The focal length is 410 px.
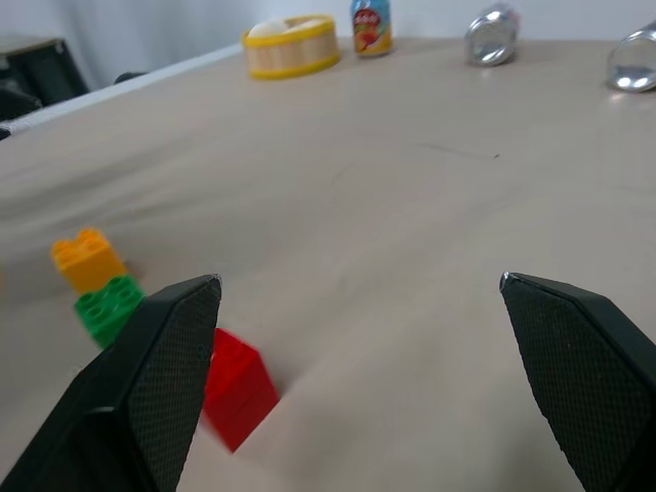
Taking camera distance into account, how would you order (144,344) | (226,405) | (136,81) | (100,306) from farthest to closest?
(136,81) > (100,306) > (226,405) > (144,344)

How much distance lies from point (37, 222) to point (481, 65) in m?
0.514

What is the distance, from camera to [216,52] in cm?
90.0

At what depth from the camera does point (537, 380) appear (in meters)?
0.088

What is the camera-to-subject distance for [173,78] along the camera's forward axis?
0.788 metres

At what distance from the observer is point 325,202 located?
30.0 centimetres

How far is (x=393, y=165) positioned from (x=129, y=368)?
29.2 centimetres

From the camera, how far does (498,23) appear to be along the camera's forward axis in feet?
1.616

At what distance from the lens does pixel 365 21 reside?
0.638 meters

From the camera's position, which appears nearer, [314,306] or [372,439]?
[372,439]

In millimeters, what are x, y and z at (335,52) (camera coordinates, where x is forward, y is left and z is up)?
(662, -19, 313)

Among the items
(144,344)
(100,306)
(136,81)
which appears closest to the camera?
(144,344)

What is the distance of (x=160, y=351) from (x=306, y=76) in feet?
2.083

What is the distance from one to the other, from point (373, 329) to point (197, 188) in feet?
0.768

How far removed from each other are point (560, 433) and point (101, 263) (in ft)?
0.797

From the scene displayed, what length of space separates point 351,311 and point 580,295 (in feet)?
0.447

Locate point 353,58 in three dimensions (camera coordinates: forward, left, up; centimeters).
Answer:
(66.7, -4.7, 30.5)

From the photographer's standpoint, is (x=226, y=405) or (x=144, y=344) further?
(x=226, y=405)

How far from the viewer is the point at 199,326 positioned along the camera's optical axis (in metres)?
0.085

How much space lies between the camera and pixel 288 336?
20.2 centimetres

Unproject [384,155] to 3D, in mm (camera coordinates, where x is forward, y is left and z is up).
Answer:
(346, -51, 76)

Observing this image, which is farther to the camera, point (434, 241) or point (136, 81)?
point (136, 81)

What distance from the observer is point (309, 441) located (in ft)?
0.511
